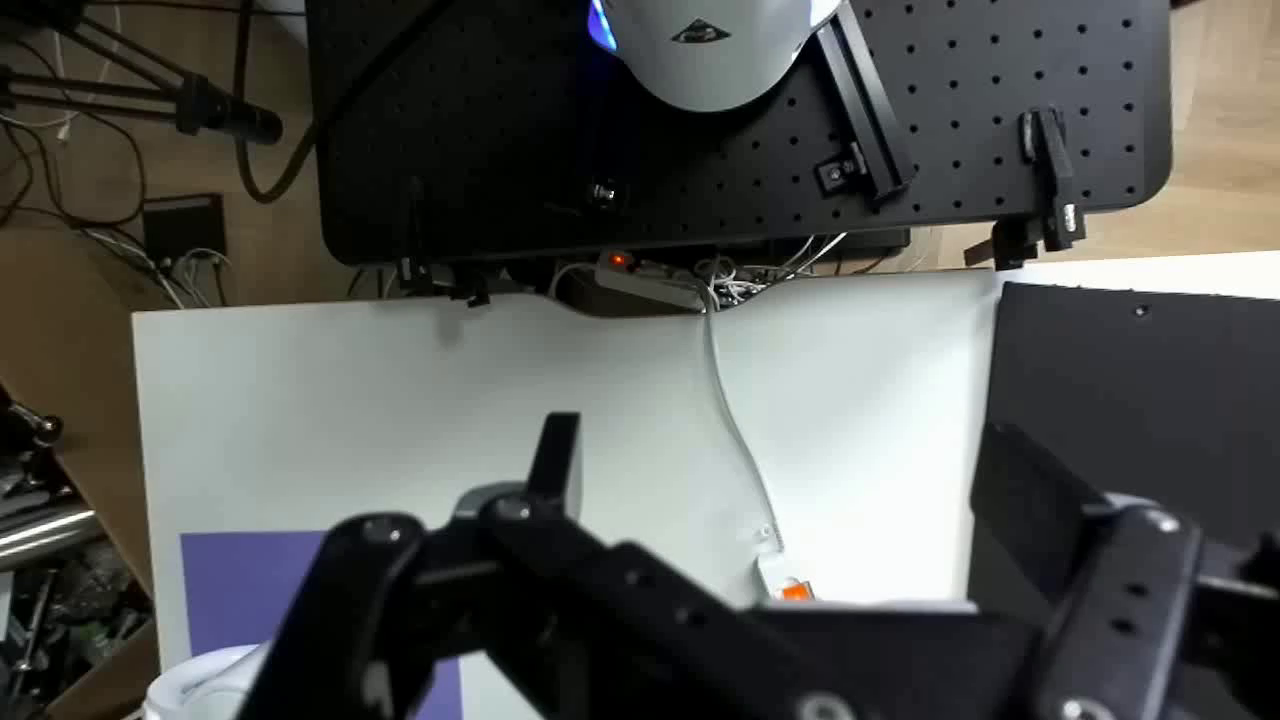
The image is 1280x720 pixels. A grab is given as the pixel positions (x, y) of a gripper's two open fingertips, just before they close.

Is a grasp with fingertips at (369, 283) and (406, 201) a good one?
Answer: No

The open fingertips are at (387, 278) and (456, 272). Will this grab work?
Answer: Yes

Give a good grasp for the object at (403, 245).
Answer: [[389, 255], [434, 242]]

